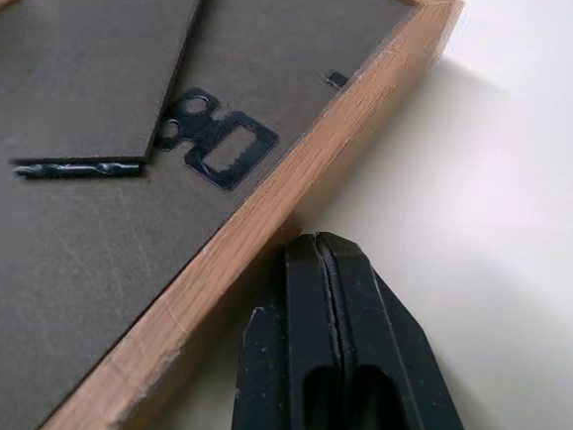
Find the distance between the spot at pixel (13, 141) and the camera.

9.8 cm.

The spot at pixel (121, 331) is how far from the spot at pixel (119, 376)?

0.9 cm.

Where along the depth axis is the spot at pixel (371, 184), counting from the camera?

11.2 cm.

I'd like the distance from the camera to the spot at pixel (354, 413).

6.1 cm.

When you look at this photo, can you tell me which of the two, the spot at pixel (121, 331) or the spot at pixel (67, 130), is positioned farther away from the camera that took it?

The spot at pixel (67, 130).

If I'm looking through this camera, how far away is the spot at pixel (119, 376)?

6.5 cm.

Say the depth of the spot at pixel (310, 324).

6.2 cm.

